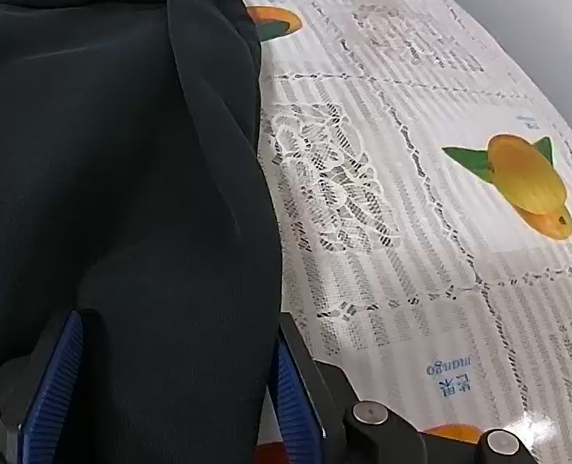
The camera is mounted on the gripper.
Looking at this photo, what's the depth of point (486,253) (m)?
Around 0.171 metres.
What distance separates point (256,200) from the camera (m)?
Point (256,200) sits about 0.144 metres away.
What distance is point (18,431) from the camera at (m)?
It's 0.066 metres away.
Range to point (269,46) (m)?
Point (269,46) sits about 0.230 metres away.
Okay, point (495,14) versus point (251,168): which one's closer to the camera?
point (251,168)
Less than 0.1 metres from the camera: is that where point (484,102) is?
No
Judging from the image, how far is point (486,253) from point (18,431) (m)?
Estimated: 0.164 metres.
